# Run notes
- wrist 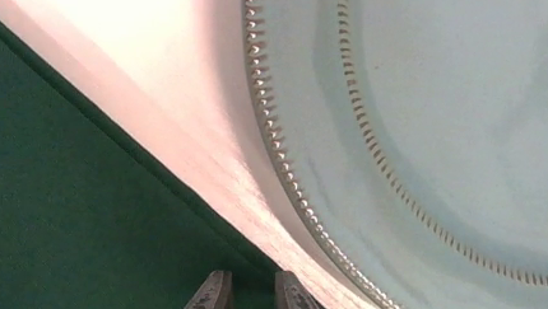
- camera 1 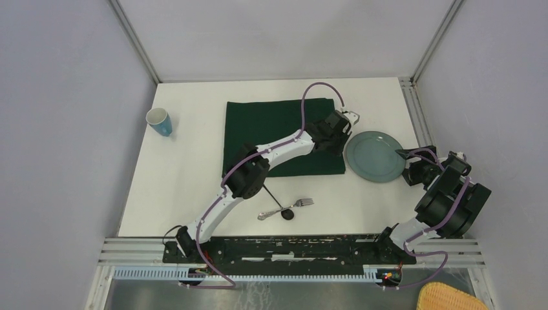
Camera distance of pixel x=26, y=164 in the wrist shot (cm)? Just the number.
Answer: 14.4
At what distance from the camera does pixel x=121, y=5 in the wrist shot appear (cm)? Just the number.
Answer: 15.4
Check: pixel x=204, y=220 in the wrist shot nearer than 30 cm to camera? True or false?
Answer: True
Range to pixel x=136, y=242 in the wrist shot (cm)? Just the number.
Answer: 15.0
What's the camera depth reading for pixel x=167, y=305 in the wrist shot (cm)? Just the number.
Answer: 15.2
